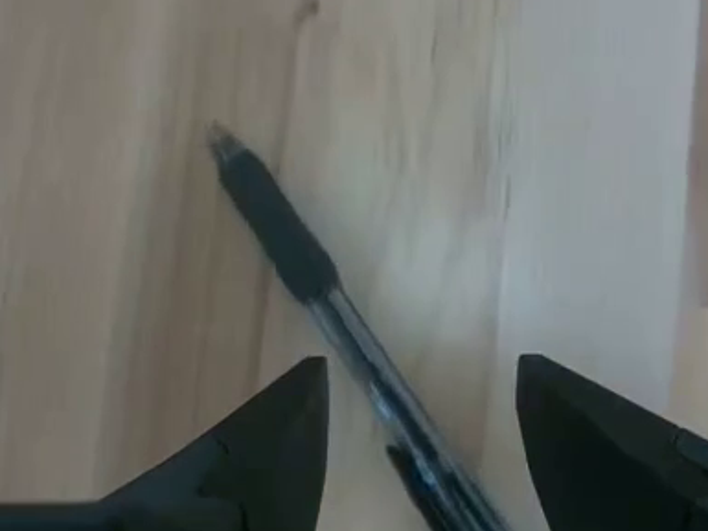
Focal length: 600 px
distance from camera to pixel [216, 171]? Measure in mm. Depth: 139 mm.
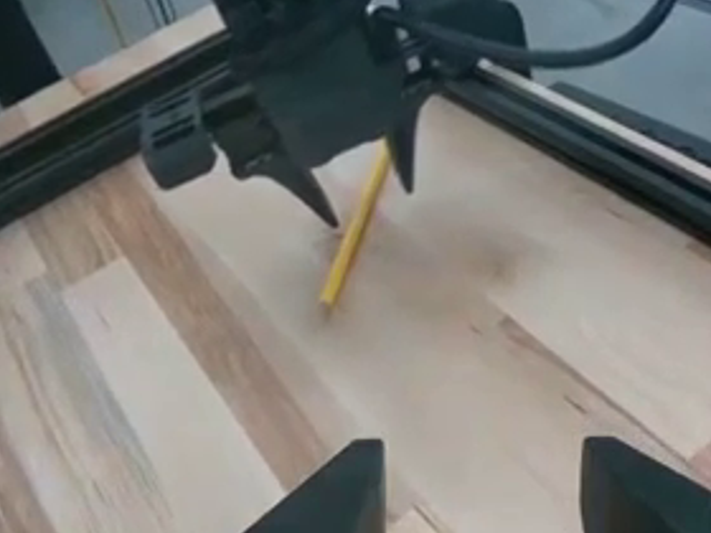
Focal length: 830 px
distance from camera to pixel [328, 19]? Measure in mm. Depth: 360 mm.
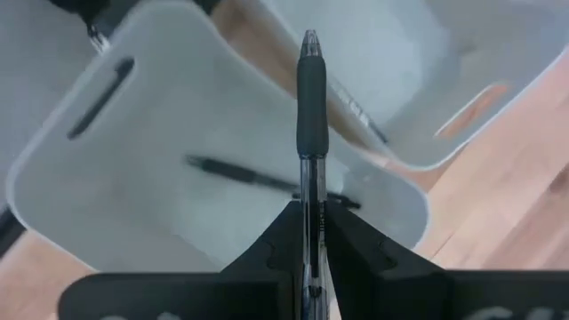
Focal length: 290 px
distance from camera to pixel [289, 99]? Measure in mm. Depth: 230 mm.
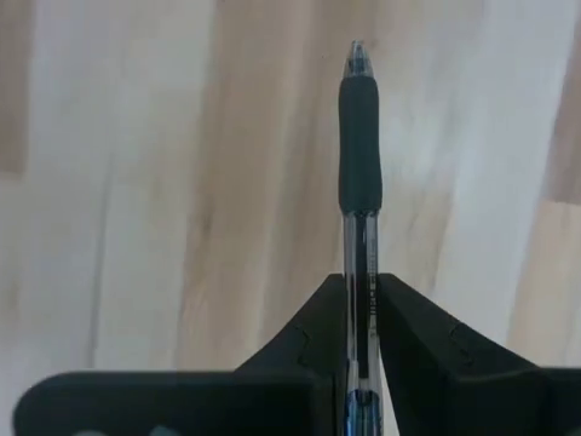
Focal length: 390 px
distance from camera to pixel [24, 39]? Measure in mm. Depth: 205 mm.
